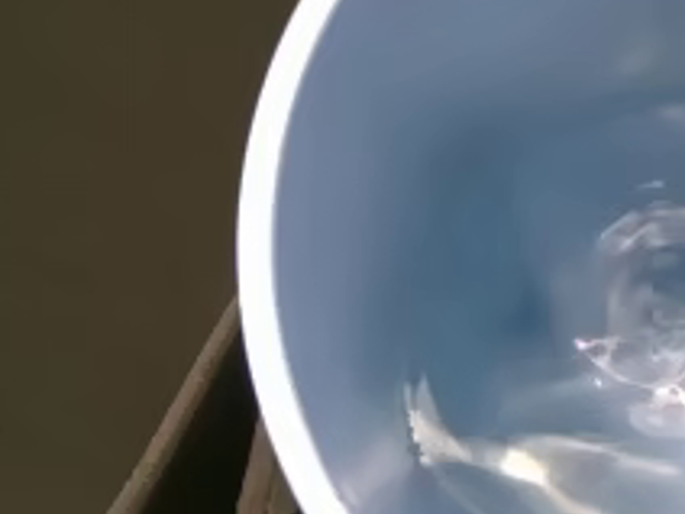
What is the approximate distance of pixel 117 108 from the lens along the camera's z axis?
0.348 m

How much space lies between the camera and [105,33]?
357 millimetres

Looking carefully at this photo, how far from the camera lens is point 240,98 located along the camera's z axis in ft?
1.097

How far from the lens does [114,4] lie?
1.179 ft

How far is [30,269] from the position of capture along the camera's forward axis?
0.341m

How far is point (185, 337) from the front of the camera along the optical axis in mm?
317

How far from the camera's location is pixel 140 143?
341 mm

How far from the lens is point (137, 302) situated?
0.325 metres

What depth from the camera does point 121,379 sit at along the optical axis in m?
0.320
